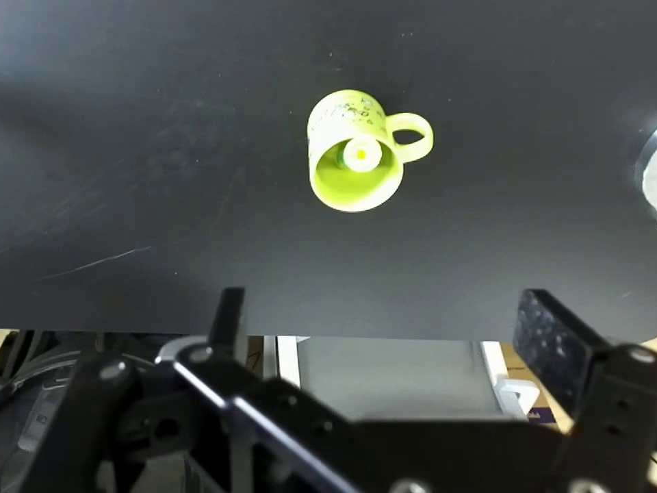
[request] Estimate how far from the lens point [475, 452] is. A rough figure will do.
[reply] About 9 centimeters.
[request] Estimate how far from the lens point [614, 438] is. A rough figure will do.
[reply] About 9 centimeters.
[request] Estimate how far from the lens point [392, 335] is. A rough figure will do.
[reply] About 79 centimeters.
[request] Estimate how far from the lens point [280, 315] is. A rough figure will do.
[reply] About 74 centimeters.
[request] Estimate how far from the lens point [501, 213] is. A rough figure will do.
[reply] About 65 centimeters.
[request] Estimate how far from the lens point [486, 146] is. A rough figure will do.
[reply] About 58 centimeters.
